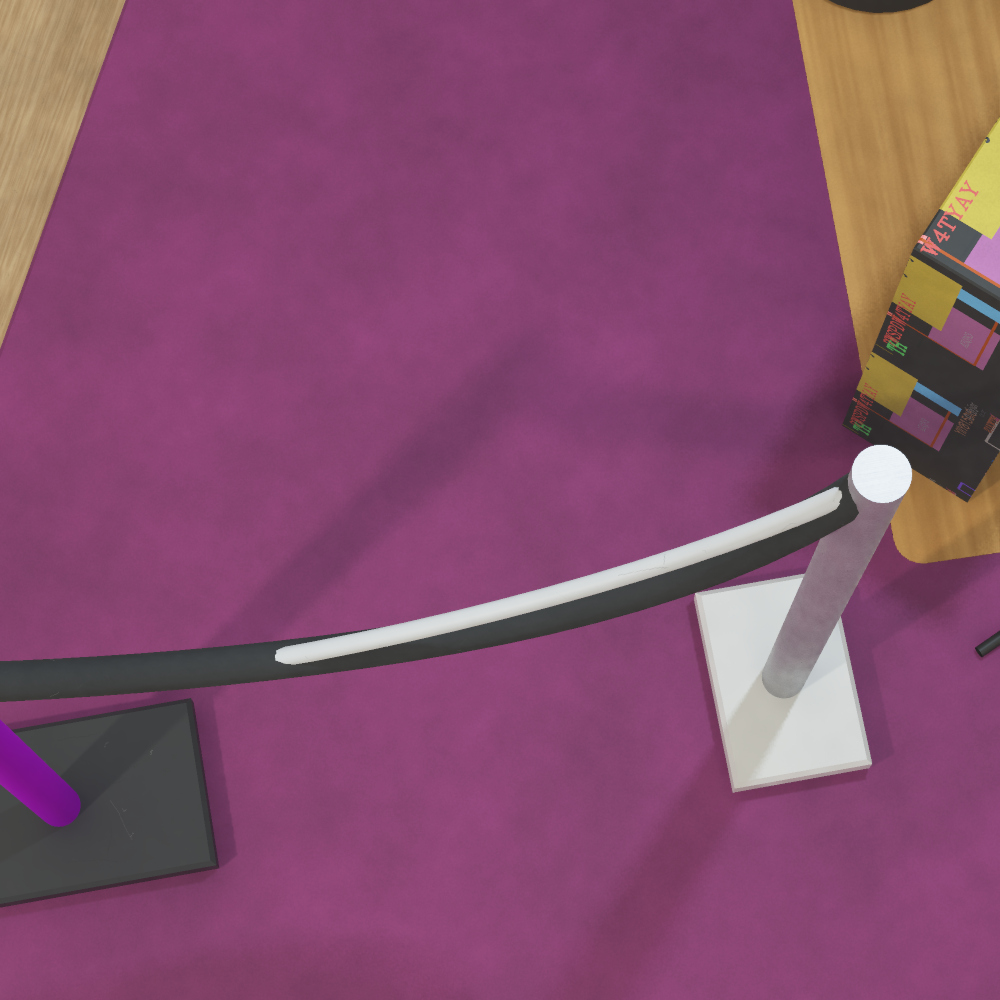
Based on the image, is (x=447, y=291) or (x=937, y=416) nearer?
(x=937, y=416)

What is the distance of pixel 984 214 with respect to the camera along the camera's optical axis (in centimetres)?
98.0

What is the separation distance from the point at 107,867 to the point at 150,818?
0.026 meters

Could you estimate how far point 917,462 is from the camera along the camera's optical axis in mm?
1179

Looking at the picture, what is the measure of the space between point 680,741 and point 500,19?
12.97 inches

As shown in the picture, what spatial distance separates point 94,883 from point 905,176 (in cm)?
45.7

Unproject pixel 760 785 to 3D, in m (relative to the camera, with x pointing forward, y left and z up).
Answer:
(1.151, -0.106, -0.116)

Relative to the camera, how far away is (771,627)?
1.161 m

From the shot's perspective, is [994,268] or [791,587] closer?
[994,268]

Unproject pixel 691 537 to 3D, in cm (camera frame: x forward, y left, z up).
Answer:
(118.6, -8.0, -1.6)

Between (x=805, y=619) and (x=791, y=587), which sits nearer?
(x=805, y=619)

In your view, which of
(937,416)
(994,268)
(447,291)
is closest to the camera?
(994,268)

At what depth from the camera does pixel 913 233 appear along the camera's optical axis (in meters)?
1.218

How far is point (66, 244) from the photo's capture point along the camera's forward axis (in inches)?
48.03

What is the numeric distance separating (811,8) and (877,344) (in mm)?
224

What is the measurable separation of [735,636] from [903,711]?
0.252ft

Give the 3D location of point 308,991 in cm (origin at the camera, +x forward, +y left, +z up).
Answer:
(114.1, 7.7, -19.8)

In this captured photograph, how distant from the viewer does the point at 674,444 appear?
1.196 meters

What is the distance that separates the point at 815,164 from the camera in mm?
1227

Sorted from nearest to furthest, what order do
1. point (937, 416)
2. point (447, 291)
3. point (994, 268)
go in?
1. point (994, 268)
2. point (937, 416)
3. point (447, 291)

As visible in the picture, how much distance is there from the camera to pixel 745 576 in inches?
46.52

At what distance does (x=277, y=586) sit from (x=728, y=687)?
0.632 feet

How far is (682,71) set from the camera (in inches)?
48.73
